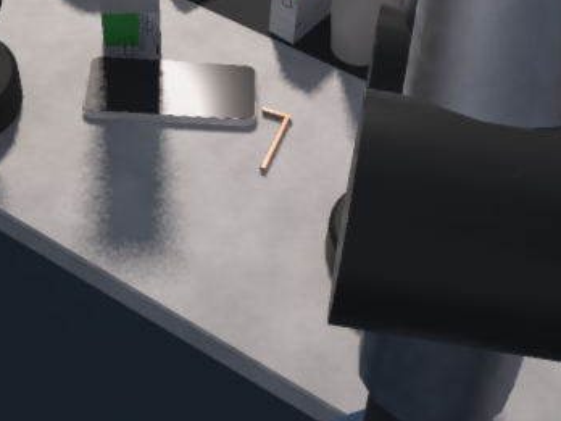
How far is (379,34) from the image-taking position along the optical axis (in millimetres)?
557

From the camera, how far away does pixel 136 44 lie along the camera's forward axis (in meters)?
0.830

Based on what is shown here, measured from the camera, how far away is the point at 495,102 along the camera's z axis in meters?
0.294

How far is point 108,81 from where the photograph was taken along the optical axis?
814mm
